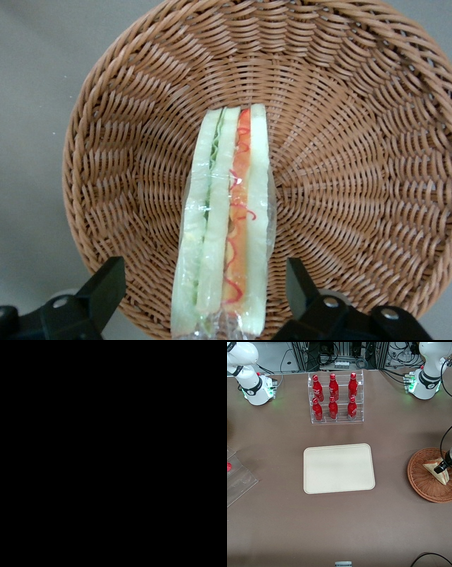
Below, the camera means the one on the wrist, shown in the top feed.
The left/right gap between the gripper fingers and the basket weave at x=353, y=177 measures 11 centimetres right.
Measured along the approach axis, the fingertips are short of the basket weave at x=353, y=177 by 6 centimetres.
